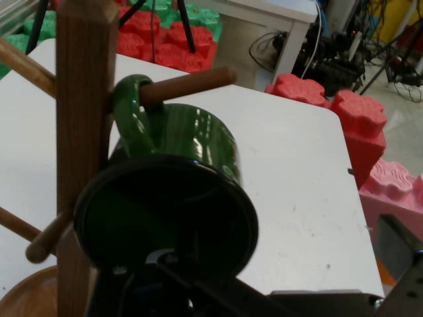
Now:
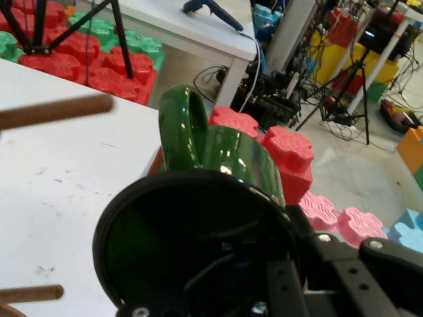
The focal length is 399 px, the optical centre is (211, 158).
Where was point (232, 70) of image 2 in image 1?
[292, 35]
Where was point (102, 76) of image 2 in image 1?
[166, 52]
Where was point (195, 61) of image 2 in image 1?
[250, 29]
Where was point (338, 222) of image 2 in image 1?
[413, 188]
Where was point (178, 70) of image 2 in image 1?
[232, 41]
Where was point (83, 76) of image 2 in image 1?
[148, 53]
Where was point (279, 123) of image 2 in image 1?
[342, 88]
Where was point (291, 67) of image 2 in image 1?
[352, 27]
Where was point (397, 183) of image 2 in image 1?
out of view
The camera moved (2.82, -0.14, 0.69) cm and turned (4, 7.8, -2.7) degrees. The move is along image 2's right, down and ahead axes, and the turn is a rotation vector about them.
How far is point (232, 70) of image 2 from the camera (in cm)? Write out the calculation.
Match in image 1: (292, 35)
Lens distortion: small
Corrected for the turn = (292, 35) rotated by (-4, -7.8, 2.7) degrees = (240, 69)
Disparity in x = 240 - 232 = 8 px, too small to triangulate
Depth ≈ 133.8 cm
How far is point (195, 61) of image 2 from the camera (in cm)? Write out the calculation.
Match in image 1: (250, 29)
Lens distortion: small
Corrected for the turn = (250, 29) rotated by (-4, -7.8, 2.7) degrees = (201, 60)
Disparity in x = 201 - 195 = 6 px, too small to triangulate
Depth ≈ 266.1 cm
